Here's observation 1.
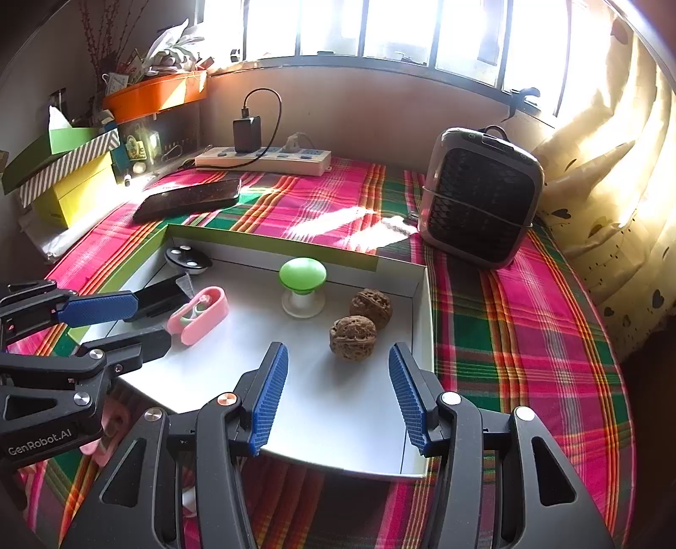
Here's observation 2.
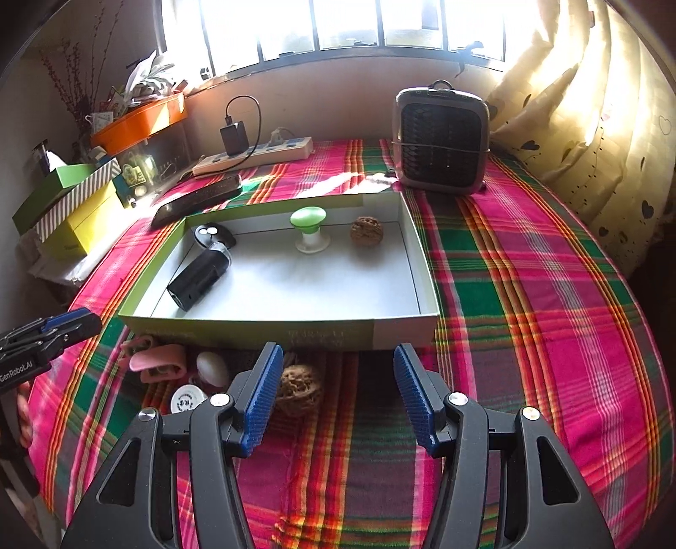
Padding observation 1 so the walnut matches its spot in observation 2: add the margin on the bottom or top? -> bottom
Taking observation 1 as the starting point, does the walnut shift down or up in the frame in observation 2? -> up
